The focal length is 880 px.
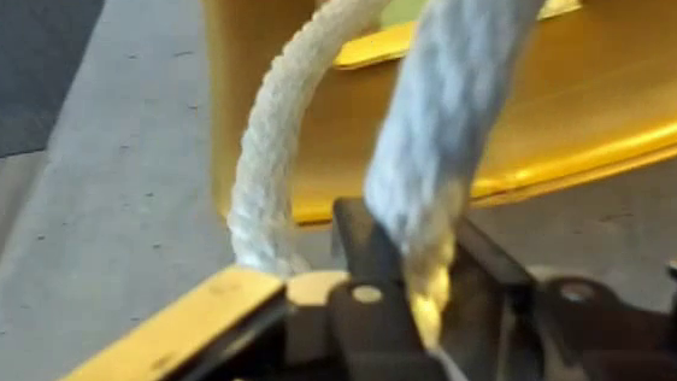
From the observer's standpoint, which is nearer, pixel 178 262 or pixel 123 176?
pixel 178 262

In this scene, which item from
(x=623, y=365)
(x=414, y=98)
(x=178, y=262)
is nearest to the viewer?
(x=623, y=365)

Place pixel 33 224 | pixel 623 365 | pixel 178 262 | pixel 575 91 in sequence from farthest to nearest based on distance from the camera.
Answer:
pixel 33 224 > pixel 178 262 > pixel 575 91 > pixel 623 365

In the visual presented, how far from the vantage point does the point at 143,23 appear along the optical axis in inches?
37.86

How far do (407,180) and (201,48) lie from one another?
2.529 ft

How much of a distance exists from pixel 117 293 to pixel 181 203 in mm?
97

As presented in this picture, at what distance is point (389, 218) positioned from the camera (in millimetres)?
157

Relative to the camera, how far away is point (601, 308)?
0.130 m

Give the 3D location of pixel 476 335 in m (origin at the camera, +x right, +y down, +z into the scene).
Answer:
(0.023, 0.024, 0.151)

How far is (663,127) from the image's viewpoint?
429mm

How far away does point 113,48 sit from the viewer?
94.8 centimetres

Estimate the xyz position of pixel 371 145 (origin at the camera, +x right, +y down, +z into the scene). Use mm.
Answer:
(18, -25, 495)

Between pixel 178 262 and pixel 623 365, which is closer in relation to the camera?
pixel 623 365

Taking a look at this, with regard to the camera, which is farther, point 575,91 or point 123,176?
point 123,176

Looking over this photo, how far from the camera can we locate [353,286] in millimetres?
133

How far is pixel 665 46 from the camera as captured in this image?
447 millimetres

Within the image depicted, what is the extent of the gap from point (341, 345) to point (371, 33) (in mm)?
400

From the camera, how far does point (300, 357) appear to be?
0.416ft

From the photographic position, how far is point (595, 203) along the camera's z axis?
64.1cm

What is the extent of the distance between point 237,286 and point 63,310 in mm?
624

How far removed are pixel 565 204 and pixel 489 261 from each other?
1.697 feet

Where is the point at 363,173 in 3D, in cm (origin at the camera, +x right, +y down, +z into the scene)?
(1.3, -1.0, 48.9)
